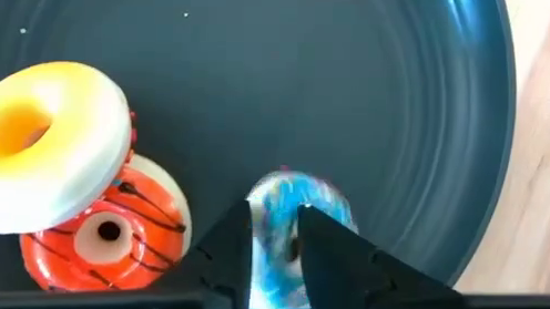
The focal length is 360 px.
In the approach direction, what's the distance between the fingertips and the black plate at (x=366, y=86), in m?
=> roughly 0.073 metres
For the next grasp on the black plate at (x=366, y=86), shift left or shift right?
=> right
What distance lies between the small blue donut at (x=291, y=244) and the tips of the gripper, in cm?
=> roughly 0.8 centimetres
